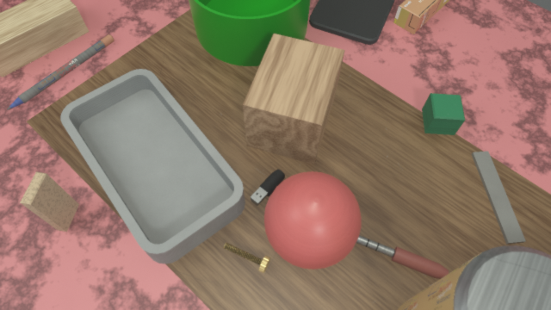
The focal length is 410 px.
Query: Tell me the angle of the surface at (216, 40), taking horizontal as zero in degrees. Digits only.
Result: 89
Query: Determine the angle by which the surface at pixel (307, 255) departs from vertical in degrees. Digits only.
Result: 26
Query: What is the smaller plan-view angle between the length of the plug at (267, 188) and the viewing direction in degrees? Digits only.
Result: 39
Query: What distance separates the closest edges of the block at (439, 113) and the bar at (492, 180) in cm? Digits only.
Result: 2.1
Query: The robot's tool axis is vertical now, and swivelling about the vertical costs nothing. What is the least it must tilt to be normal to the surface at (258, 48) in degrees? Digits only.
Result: 89
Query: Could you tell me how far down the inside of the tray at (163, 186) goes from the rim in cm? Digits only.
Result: 2.0
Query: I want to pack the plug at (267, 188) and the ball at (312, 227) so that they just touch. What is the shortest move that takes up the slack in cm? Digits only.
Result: 1.6
